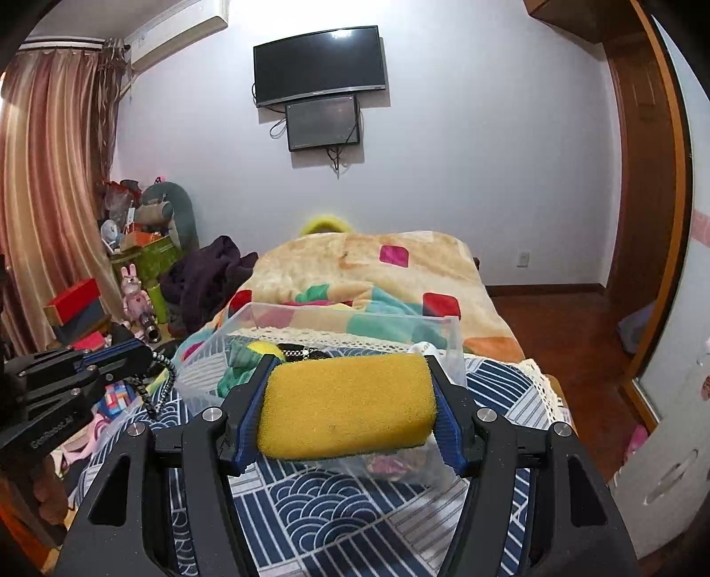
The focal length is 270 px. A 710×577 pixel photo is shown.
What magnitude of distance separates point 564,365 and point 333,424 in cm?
145.8

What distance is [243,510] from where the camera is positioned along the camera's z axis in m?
0.162

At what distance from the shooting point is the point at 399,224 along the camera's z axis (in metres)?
1.541

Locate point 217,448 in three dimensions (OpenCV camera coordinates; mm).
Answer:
(-38, 45, 65)

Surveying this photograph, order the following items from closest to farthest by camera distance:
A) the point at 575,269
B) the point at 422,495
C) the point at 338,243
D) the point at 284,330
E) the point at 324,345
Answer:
the point at 422,495, the point at 324,345, the point at 284,330, the point at 338,243, the point at 575,269

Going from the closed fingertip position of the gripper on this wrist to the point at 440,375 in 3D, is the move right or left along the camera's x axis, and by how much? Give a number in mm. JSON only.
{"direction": "right", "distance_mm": 35}

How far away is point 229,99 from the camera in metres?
1.253

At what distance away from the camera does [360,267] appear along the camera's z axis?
724 millimetres

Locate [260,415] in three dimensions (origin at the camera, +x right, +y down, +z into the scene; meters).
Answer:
(-0.032, 0.044, 0.090)

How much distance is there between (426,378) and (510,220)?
5.672 feet

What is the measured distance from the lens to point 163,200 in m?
1.430

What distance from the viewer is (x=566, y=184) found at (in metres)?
1.250

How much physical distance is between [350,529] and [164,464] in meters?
0.163

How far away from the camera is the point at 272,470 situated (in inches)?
7.89

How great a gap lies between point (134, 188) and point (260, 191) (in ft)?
3.300

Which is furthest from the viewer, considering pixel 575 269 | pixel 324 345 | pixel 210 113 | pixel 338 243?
pixel 575 269

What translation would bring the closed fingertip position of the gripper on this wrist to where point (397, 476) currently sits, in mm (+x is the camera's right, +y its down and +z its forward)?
(39, 107, 51)

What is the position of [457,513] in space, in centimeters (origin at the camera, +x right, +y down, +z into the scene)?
(8.6, 17.0, 15.0)

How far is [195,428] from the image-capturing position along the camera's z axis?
0.220 feet

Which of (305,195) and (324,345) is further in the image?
(305,195)

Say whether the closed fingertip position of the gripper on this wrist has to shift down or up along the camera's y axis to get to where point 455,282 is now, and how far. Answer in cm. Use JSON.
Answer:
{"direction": "up", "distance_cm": 6.8}

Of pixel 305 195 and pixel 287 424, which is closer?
pixel 287 424

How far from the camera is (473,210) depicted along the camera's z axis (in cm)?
144.3

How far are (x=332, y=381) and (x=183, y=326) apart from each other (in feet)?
2.913

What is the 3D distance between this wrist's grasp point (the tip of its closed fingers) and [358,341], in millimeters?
239

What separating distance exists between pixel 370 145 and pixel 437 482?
4.999 feet

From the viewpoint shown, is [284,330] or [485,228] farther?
[485,228]
